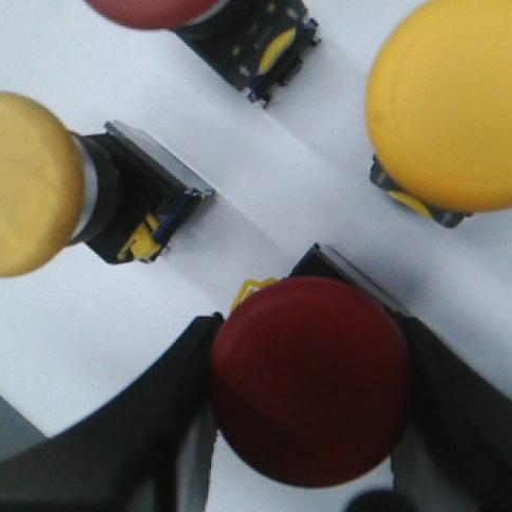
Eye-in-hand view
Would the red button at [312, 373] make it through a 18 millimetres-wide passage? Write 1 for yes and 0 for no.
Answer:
0
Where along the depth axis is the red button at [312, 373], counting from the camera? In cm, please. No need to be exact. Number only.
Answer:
10
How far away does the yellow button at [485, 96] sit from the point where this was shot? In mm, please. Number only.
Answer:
87
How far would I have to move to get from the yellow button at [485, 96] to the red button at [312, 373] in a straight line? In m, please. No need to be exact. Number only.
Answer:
0.06
